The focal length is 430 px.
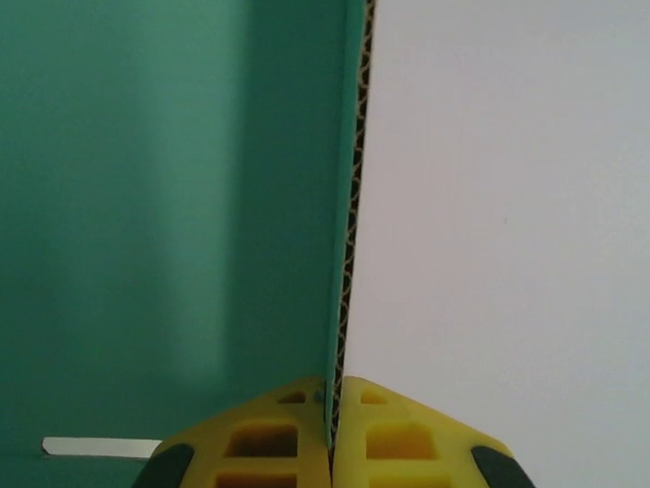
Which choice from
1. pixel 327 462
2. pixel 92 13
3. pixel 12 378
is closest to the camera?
pixel 327 462

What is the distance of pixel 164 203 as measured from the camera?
0.112m

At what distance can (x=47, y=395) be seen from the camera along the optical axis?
0.423 ft

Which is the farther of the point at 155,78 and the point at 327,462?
the point at 155,78

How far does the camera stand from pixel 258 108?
4.14 inches

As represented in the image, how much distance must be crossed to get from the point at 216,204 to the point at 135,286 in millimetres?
33

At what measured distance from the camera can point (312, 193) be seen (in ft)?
0.363

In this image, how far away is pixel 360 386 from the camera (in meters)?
0.085

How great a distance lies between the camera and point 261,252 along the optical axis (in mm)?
115

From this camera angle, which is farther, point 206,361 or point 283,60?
point 206,361

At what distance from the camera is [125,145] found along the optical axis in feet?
0.356

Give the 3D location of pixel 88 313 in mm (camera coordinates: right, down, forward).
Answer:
(-67, 20, 122)

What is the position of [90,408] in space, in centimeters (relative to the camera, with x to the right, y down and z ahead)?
(-7.1, 5.0, 13.0)

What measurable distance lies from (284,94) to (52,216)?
0.070 metres

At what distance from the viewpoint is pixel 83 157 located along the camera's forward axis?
0.110 meters

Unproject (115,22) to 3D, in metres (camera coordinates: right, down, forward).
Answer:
(-0.050, -0.053, 0.101)

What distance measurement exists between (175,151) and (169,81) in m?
0.017

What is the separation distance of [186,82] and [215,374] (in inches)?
3.22

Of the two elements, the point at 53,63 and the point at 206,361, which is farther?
the point at 206,361

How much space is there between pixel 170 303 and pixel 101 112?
0.053m

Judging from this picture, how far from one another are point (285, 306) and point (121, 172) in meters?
0.056

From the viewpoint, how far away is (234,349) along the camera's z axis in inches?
4.94

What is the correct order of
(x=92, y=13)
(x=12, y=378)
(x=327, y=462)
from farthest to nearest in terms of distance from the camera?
(x=12, y=378)
(x=92, y=13)
(x=327, y=462)
